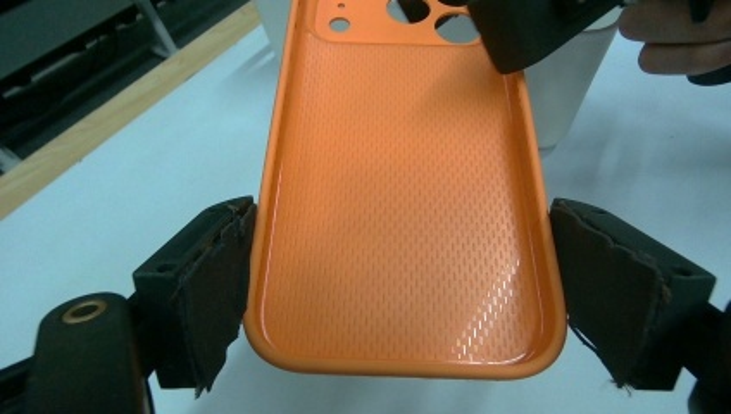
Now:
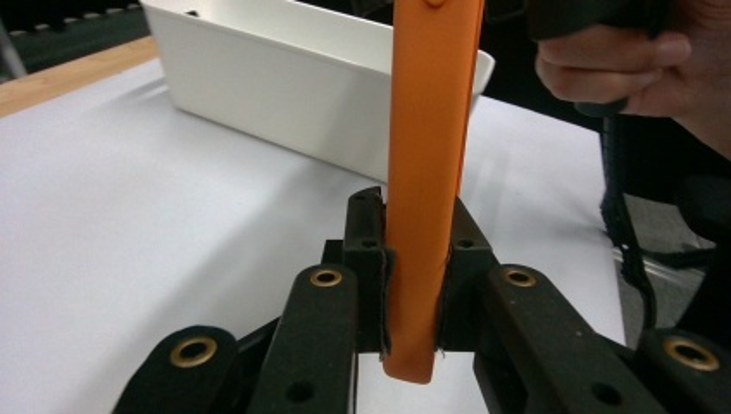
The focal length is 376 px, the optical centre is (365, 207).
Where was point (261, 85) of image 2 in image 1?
hidden
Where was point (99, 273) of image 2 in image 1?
hidden
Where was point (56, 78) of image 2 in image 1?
[188, 56]
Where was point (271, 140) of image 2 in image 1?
hidden
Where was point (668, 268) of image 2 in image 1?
out of view
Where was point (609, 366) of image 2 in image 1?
on the gripper
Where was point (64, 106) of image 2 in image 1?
[196, 85]
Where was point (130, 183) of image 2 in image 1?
[252, 157]
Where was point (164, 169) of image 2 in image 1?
hidden
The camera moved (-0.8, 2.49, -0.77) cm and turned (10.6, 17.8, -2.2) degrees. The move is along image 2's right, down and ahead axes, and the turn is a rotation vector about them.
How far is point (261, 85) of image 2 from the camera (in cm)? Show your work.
Same point in image 1: hidden, so can't triangulate
Estimated depth ≈ 29.3 cm
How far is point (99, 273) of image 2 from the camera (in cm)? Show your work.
Same point in image 1: hidden, so can't triangulate
Estimated depth ≈ 21.8 cm
